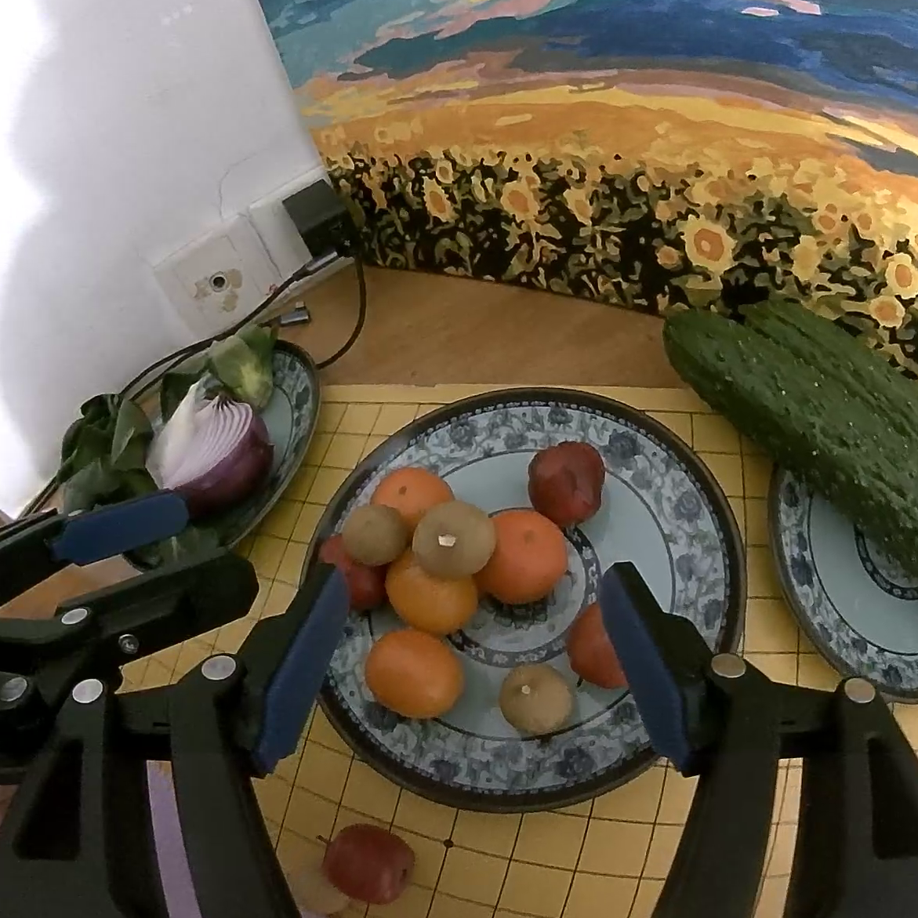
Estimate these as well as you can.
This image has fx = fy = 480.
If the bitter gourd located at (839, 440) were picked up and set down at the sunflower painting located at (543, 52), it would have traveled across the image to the left.
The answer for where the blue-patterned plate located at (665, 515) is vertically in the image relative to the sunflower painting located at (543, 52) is down.
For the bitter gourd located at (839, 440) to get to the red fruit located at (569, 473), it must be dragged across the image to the left.
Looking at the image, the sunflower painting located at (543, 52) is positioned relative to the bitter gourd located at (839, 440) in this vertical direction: up.
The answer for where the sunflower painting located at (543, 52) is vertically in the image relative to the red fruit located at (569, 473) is up.
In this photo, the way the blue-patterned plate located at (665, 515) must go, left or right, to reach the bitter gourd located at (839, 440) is right.
